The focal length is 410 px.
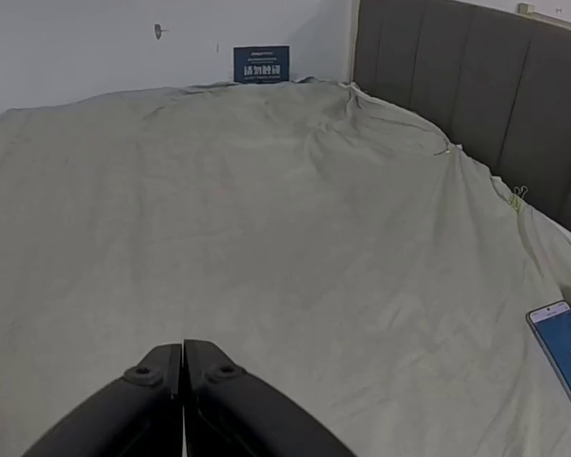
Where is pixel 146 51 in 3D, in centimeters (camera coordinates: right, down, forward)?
(-38.4, -50.5, 103.2)

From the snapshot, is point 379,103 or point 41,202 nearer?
point 41,202

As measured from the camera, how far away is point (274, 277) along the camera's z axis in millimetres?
492

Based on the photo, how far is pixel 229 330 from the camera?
16.70 inches

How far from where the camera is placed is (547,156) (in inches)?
22.73

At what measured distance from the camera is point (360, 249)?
54.3 centimetres

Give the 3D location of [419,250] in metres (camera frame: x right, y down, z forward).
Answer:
(0.182, 0.033, 0.542)

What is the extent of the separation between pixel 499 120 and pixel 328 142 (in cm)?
33.3

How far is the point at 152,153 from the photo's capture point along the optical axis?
2.392 feet

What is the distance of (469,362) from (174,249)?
1.249ft

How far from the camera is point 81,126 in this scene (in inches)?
32.17

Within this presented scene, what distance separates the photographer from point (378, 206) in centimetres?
62.1

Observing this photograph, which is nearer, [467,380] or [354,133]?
[467,380]

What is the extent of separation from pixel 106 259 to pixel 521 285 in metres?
0.54

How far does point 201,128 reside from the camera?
83.4 cm

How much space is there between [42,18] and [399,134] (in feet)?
3.20

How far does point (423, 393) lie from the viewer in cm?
38.2

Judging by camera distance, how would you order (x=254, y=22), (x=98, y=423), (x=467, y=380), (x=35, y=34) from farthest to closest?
1. (x=254, y=22)
2. (x=35, y=34)
3. (x=467, y=380)
4. (x=98, y=423)

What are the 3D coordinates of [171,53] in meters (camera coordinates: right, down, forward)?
(-0.316, -0.505, 1.063)

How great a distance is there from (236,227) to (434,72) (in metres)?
0.57

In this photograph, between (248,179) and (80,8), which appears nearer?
(248,179)

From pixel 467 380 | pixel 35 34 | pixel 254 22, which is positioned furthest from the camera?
pixel 254 22

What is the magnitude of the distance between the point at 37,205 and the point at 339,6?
1055 millimetres
